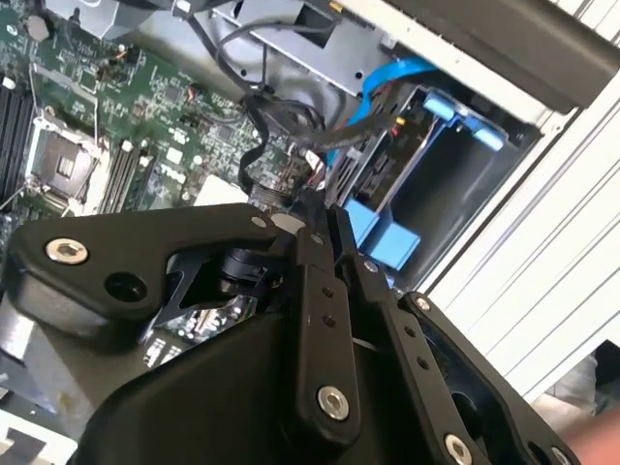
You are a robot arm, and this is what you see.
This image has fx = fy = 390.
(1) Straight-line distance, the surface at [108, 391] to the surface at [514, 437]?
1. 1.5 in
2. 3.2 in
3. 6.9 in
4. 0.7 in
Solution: 2
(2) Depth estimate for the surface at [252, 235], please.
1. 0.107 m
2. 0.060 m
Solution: 1
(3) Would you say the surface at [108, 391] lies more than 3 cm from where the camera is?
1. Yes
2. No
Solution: 1
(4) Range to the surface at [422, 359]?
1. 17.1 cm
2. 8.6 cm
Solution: 2
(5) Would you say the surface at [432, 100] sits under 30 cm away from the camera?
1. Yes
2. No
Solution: 1
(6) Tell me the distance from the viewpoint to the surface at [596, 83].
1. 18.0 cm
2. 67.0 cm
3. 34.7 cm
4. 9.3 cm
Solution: 1
